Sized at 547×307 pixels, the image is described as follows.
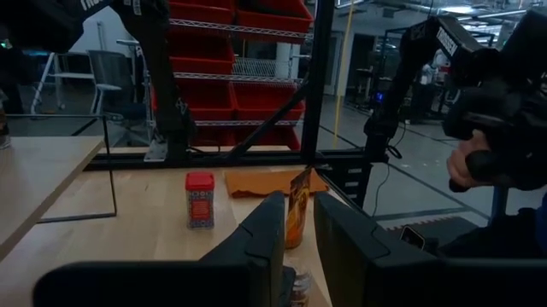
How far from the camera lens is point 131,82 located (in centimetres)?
301.6

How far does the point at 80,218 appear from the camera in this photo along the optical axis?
464 mm

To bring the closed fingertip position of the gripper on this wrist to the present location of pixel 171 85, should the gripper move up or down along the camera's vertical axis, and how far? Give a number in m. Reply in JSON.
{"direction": "up", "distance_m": 0.174}

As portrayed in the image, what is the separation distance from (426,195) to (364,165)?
2.03 m

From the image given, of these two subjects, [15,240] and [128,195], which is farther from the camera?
[128,195]

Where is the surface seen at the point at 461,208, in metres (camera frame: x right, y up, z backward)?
(1.577, -0.441, -2.316)

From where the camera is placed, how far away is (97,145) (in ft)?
1.30

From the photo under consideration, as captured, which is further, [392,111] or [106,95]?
[106,95]

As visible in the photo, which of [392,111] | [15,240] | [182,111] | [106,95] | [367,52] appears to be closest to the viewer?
[15,240]

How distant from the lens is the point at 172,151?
70.9 centimetres

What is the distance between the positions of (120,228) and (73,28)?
0.30m

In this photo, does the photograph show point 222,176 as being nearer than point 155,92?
No

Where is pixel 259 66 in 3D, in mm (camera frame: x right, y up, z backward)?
(-139, 783, -2413)

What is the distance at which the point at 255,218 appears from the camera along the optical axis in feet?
0.26

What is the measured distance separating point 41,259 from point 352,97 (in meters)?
4.88

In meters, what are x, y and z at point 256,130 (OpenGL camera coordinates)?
(-0.050, 0.070, -0.757)

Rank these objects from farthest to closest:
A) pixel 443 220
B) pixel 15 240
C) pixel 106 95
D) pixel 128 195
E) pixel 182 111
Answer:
pixel 106 95
pixel 443 220
pixel 182 111
pixel 128 195
pixel 15 240

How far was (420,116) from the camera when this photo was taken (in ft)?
15.28

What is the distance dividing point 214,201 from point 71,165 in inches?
10.72

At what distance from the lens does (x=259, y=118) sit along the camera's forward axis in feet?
6.93

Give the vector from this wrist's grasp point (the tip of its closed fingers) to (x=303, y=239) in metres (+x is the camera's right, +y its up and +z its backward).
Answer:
(0.037, -0.118, -0.346)

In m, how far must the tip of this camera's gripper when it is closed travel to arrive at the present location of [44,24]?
0.32

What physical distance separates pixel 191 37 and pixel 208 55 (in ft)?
0.57

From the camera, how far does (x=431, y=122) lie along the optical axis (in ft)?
15.62

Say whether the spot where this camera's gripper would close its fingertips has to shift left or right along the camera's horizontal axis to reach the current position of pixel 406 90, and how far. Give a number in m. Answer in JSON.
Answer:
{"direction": "right", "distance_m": 0.317}

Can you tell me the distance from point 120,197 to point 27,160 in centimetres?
23.3

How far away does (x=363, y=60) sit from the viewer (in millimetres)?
4677
